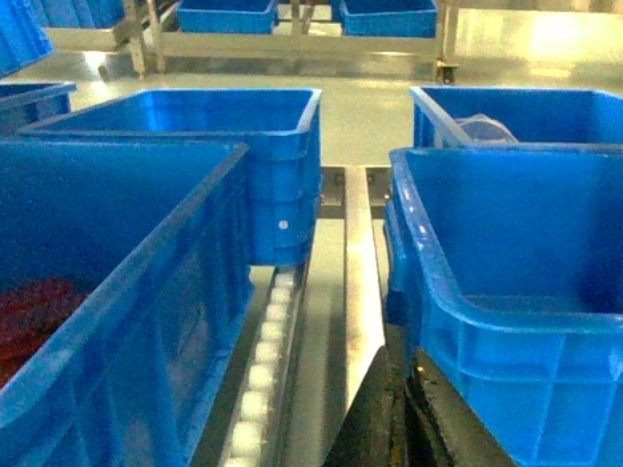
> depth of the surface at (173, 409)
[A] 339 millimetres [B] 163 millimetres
A
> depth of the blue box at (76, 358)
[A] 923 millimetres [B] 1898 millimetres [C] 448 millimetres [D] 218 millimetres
D
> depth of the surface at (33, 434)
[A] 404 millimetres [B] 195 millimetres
B
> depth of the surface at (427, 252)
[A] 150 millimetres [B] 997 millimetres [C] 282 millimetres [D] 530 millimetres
C
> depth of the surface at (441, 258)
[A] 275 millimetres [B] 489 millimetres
A
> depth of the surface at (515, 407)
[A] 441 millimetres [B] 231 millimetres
B
